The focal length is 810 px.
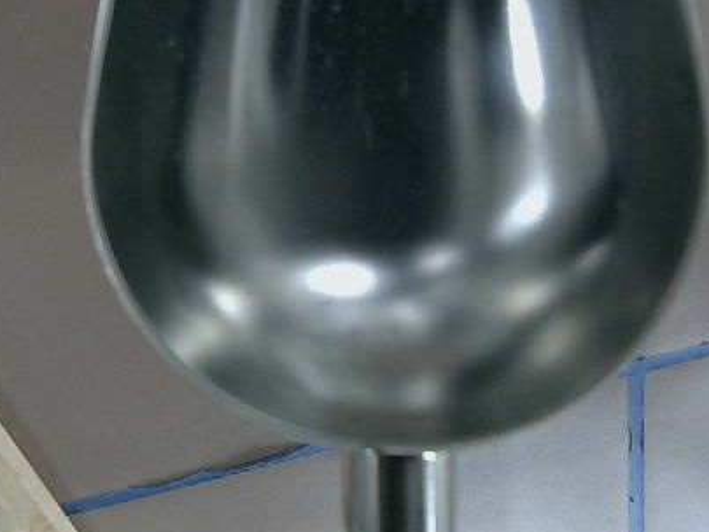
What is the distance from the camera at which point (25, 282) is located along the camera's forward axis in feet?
1.240

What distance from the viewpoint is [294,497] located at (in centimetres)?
47.9

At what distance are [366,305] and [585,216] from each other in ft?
0.141

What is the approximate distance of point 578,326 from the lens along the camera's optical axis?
138 mm

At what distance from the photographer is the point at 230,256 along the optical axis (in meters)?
0.139

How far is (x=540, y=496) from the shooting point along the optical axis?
1.687 feet

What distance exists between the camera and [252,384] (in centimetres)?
13.1

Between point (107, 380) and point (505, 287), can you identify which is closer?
point (505, 287)

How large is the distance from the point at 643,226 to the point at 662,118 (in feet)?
0.070

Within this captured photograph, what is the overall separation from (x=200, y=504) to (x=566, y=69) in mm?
385

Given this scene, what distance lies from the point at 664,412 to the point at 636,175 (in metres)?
0.386

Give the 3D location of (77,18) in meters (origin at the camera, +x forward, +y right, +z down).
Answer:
(0.324, -0.111, -0.100)

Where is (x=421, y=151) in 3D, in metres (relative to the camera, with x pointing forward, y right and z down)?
(0.144, 0.012, -0.020)

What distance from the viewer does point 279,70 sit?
14.5 cm

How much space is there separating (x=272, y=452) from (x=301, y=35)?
347mm

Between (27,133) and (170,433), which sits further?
(170,433)

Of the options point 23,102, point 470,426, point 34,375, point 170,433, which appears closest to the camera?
point 470,426

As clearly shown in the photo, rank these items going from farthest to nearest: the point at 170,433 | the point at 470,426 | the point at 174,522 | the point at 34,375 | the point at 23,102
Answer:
the point at 174,522 → the point at 170,433 → the point at 34,375 → the point at 23,102 → the point at 470,426

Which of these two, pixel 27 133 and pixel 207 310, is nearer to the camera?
pixel 207 310

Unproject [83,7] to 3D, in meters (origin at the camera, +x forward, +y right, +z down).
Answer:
(0.322, -0.109, -0.103)

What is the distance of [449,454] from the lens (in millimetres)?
119

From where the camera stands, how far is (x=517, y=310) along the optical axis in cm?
13.7

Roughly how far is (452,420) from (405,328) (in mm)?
18
